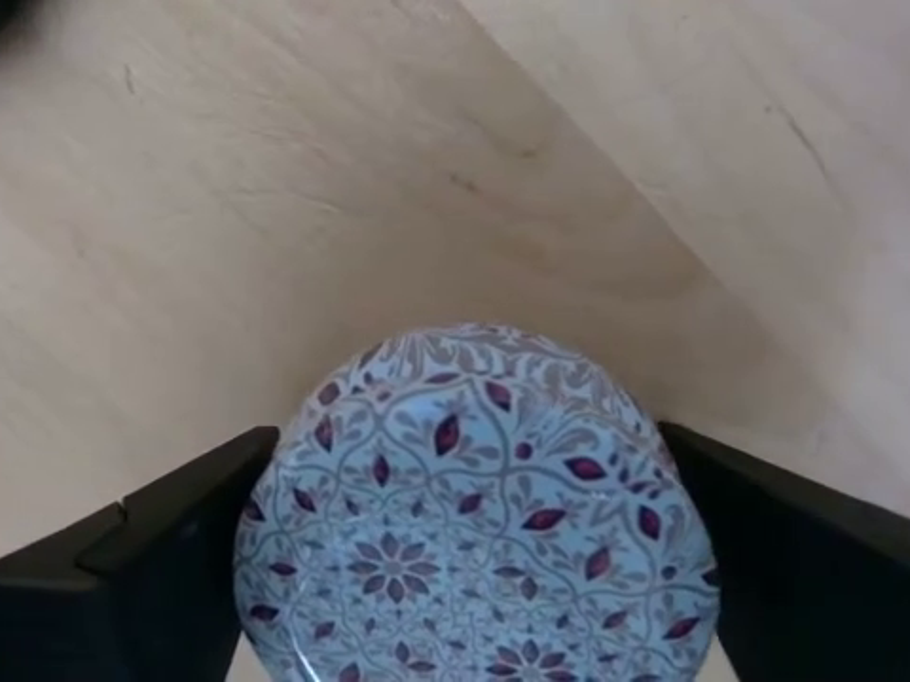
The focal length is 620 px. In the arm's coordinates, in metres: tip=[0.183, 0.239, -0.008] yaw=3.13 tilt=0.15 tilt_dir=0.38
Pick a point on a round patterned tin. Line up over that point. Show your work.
Round patterned tin: at (476, 512)
Spot straight below the gripper: (462, 450)
Gap right in the picture: about 0.003 m
Gap up in the picture: about 0.013 m (measured in the arm's xy plane; from this camera angle, the point appears below the landing spot)
Picture right, in the arm's axes = (cos(yaw), sin(yaw)) = (cos(3.13), sin(3.13)) = (-1.000, 0.012)
Picture up, in the arm's axes = (-sin(yaw), cos(yaw)) = (-0.012, -1.000)
Move = gap right * picture right + gap up * picture up = 0.003 * (-1.000, 0.012) + 0.013 * (-0.012, -1.000) = (-0.003, -0.013) m
Target = tip + move = (0.183, 0.239) + (-0.003, -0.013) = (0.180, 0.226) m
Length of the move = sqrt((-0.003)^2 + (-0.013)^2) = 0.013 m
Lined up before moving (within 0.02 m)? 0.013 < 0.02, so yes
